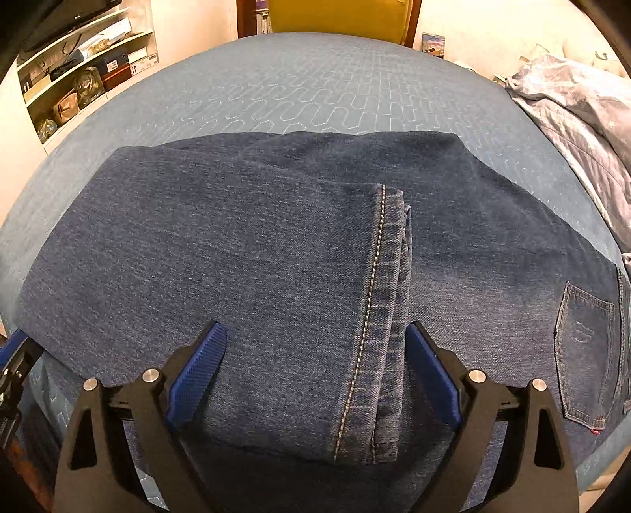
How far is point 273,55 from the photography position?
475 mm

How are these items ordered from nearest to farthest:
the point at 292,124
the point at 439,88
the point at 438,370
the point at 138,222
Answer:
1. the point at 438,370
2. the point at 138,222
3. the point at 292,124
4. the point at 439,88

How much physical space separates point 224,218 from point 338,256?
7.2 centimetres

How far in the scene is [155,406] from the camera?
5.1 cm

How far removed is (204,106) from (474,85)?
854 millimetres

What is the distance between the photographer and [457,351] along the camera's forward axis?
11.0 cm

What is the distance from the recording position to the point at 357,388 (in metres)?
0.09

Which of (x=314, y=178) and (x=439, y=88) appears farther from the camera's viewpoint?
(x=439, y=88)

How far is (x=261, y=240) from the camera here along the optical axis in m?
0.13

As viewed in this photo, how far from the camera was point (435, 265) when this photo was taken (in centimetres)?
13.7

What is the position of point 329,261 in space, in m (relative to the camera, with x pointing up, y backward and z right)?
(0.000, -0.126, 0.005)

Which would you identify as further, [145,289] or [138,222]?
[138,222]

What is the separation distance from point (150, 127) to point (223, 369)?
35.2 centimetres

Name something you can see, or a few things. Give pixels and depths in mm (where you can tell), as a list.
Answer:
- crumpled grey-blue duvet (584, 118)
- blue quilted bed (316, 87): 315 mm
- back pocket (584, 347)

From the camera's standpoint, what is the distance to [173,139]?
22.7 cm

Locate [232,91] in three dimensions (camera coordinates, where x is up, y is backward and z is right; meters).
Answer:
(0.271, -0.305, -0.140)

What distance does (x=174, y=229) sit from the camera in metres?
0.13

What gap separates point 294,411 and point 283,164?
157 millimetres
